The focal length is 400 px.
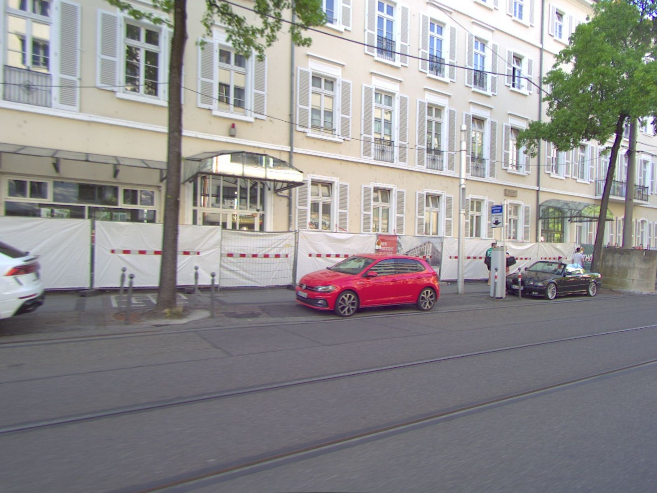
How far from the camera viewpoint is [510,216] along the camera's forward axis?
21752mm

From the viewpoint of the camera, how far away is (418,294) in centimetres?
1093

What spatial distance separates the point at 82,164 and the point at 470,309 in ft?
37.4

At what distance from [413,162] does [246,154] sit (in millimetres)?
7712

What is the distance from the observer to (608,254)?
1870 centimetres

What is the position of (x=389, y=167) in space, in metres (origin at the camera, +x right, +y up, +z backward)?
(2.61, 3.24, -17.28)

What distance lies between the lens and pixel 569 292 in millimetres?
15406

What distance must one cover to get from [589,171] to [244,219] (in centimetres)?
2176

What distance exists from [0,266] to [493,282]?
1310 cm

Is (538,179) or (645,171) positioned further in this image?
(645,171)

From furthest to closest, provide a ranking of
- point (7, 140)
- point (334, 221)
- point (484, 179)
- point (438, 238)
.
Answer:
point (484, 179)
point (438, 238)
point (334, 221)
point (7, 140)

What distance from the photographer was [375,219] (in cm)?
1721

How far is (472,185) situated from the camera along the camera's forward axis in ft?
65.5

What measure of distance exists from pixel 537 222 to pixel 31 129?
2311 centimetres

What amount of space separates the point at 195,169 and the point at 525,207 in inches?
710

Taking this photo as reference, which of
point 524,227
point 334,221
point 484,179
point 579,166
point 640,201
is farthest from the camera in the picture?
point 640,201

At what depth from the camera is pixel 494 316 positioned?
9.26m

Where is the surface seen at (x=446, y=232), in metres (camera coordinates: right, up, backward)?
(5.51, 0.63, -18.96)

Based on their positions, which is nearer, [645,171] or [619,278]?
[619,278]

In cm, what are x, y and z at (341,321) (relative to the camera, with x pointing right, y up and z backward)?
(27, -150, -846)

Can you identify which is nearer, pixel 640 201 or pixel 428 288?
pixel 428 288

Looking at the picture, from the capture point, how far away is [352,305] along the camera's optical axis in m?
9.84

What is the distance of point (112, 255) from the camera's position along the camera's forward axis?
11.2 meters
